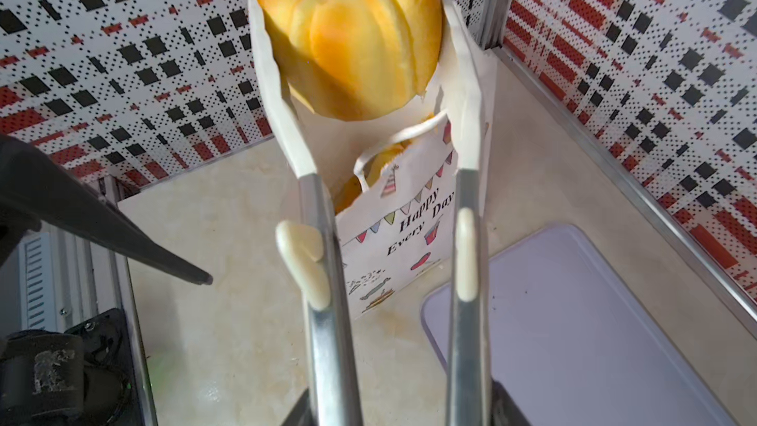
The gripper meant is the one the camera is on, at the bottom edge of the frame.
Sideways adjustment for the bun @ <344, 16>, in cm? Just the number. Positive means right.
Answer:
-2.1
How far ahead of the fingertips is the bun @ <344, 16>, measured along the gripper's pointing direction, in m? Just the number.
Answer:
0.077
